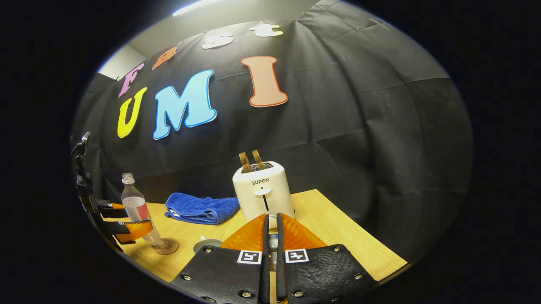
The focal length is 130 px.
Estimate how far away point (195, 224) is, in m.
0.332
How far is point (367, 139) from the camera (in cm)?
37.9
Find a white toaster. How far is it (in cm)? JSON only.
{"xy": [262, 188], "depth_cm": 27.2}
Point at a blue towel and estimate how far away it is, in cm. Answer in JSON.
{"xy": [207, 210], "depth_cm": 34.9}
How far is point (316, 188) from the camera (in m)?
0.537
